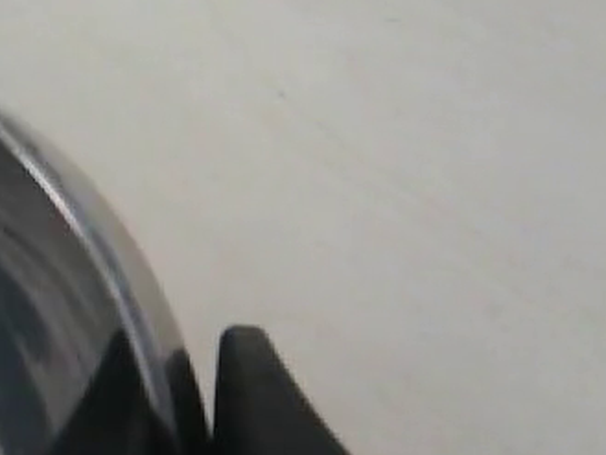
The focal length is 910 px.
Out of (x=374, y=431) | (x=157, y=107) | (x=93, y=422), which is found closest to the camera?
(x=93, y=422)

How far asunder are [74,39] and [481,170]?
0.094 metres

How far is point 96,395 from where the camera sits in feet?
0.320

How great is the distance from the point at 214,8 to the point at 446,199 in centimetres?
6.7

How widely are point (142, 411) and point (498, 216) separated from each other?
0.095 metres

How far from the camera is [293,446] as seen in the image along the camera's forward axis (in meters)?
0.089

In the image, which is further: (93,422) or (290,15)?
(290,15)

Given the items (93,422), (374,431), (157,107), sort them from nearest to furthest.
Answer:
(93,422)
(374,431)
(157,107)

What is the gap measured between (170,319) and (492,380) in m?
0.057

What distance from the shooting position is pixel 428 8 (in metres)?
0.186

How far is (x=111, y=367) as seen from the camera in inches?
4.09

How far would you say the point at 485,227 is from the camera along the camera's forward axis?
170 mm

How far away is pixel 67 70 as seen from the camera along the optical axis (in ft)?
0.650

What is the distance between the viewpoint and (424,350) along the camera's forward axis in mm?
166

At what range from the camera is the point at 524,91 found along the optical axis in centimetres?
17.7

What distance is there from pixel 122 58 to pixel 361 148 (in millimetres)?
58

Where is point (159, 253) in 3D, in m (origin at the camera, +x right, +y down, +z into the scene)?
(-0.029, 0.005, 0.180)

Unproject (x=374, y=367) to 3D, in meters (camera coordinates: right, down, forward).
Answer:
(0.012, 0.025, 0.166)

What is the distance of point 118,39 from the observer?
7.81 inches

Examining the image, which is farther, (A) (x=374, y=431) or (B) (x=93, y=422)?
(A) (x=374, y=431)

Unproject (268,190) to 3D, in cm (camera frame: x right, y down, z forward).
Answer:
(-0.7, -0.7, 18.0)

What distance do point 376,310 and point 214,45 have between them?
67 mm

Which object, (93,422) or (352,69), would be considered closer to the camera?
(93,422)
